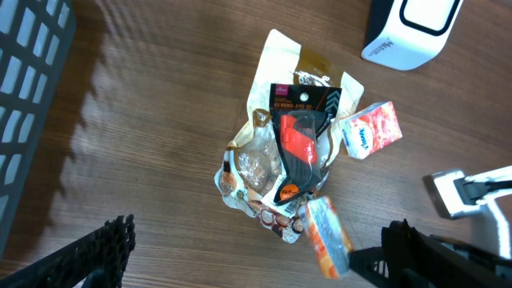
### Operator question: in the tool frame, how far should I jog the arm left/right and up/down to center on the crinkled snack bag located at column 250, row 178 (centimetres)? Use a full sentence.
To center the crinkled snack bag located at column 250, row 178 on the tool axis, the gripper moves 0.7 centimetres left and 8.9 centimetres down.

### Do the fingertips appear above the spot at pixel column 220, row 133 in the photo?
No.

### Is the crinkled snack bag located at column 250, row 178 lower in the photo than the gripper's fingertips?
No.

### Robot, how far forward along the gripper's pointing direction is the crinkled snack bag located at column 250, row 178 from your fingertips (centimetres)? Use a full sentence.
The fingertips would draw level with the crinkled snack bag located at column 250, row 178 after a forward move of 17.3 centimetres.

